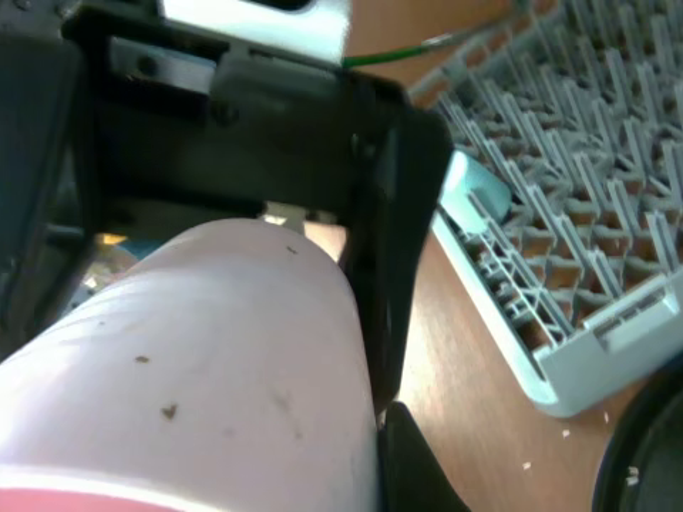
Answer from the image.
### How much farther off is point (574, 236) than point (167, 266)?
Just about 37.8 cm.

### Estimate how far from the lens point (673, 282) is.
Roughly 32.1 cm.

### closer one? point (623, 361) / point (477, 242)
The nearer one is point (623, 361).

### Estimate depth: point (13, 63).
About 10.1 cm.

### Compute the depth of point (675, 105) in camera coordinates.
I'd estimate 46.0 cm.

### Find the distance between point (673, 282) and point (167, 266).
I get 36.0 cm.

